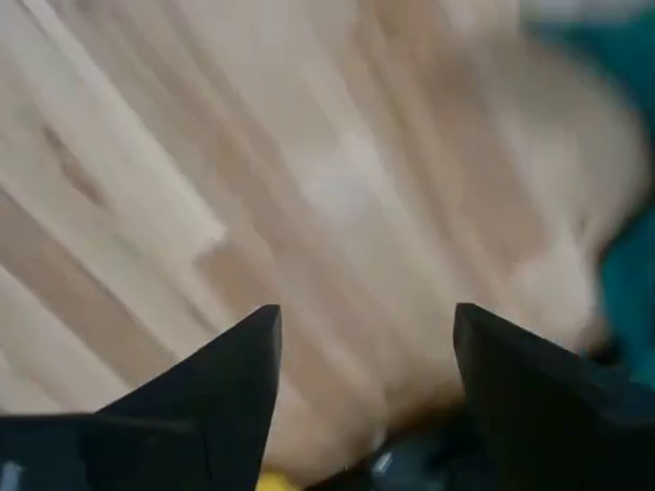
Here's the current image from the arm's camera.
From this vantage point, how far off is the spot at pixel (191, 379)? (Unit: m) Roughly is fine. 0.07 m
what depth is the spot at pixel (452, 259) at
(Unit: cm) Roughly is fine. 30 cm
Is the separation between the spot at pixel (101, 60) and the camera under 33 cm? yes
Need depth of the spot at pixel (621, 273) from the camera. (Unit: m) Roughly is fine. 0.29 m
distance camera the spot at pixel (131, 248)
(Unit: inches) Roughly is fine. 11 in
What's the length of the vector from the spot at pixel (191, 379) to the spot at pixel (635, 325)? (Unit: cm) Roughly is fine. 32 cm
